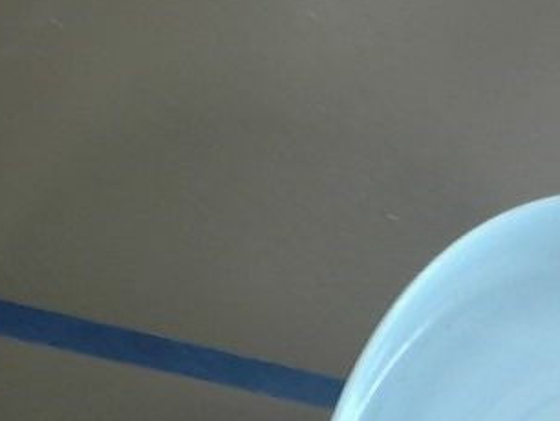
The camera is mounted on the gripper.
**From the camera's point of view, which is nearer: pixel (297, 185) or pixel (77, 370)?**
Pixel (77, 370)

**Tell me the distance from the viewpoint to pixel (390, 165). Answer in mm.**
Approximately 307 millimetres

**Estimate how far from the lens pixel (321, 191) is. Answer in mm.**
Approximately 292 millimetres

